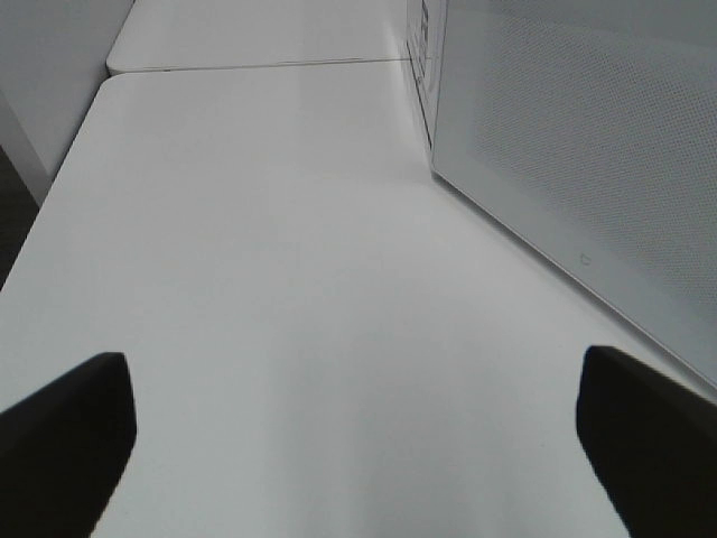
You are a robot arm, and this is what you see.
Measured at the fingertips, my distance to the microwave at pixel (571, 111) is 12.0 inches.
